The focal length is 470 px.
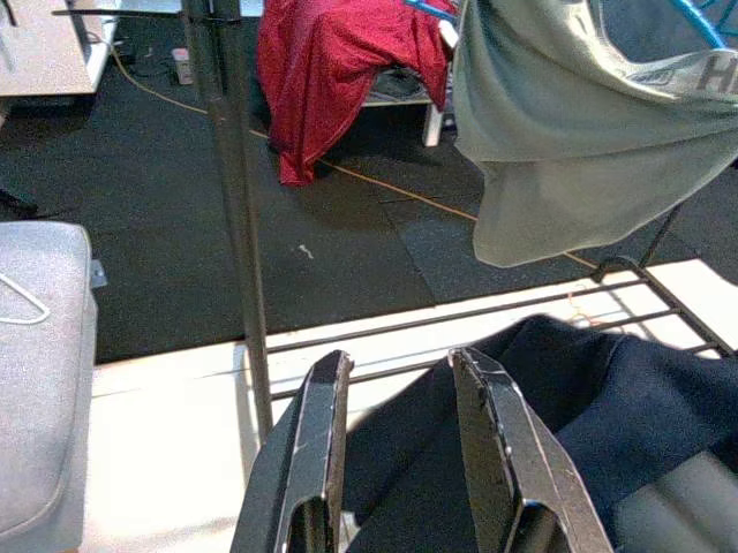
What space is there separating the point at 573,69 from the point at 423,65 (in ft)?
3.687

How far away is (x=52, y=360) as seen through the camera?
62.0cm

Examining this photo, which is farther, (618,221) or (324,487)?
(618,221)

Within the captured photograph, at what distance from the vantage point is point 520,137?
41.5 centimetres

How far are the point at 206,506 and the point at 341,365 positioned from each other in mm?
865

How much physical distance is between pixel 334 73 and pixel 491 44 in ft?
3.397

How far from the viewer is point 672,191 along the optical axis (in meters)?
0.392

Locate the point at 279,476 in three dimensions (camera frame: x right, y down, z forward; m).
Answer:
(-0.015, 0.031, 0.072)

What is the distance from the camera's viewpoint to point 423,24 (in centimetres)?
141.0

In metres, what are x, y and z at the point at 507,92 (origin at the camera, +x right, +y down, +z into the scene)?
(0.115, -0.162, 0.406)

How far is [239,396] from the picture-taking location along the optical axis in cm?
96.8

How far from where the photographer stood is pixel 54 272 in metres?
0.721

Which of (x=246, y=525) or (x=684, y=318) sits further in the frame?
(x=684, y=318)

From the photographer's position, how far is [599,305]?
4.175 feet

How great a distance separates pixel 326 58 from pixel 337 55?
31 mm

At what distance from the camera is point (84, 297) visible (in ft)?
2.387

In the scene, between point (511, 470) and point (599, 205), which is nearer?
point (511, 470)

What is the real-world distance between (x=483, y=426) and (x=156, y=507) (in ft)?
2.970

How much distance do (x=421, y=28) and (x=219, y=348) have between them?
1.098 metres

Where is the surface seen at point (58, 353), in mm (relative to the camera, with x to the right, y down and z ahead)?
(-435, 102, 632)

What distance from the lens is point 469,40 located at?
0.407 m

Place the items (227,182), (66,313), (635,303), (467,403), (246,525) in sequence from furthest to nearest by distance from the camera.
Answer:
(635,303) > (66,313) > (227,182) > (467,403) > (246,525)

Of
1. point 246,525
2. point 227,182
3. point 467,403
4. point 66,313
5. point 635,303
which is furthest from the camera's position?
point 635,303
